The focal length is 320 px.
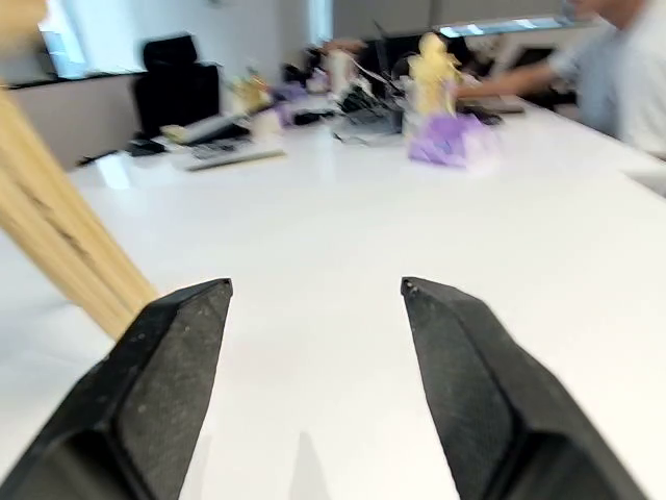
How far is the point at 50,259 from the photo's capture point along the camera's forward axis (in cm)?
18.0

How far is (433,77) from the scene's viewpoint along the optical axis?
555 millimetres

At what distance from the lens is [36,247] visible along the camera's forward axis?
6.83 inches

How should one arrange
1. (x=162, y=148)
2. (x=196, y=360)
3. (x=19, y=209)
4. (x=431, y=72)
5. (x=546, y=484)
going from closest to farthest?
1. (x=546, y=484)
2. (x=196, y=360)
3. (x=19, y=209)
4. (x=431, y=72)
5. (x=162, y=148)

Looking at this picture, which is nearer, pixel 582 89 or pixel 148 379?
pixel 148 379

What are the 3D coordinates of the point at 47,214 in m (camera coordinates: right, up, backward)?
(-0.155, 0.030, -0.174)

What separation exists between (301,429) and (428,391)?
0.378 feet

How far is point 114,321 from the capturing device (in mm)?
215

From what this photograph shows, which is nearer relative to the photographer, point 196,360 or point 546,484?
point 546,484

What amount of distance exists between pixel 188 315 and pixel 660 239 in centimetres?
40.8

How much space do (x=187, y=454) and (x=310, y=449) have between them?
11.0cm

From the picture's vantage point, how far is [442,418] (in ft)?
0.242

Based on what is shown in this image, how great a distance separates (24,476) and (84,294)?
0.190 m

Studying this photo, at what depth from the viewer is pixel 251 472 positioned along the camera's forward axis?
0.159 m

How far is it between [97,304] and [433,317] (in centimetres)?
21.5

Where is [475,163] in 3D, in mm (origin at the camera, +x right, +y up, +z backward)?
(235, 167, -504)

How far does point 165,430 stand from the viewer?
6.3 centimetres

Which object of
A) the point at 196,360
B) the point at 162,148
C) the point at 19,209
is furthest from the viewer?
the point at 162,148

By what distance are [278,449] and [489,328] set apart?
14.5 centimetres

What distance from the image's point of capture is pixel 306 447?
16.6cm

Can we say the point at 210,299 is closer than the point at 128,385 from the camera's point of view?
No

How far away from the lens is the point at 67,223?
7.20 inches

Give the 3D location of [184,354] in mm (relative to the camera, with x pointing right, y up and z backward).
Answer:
(-32, -19, -71)
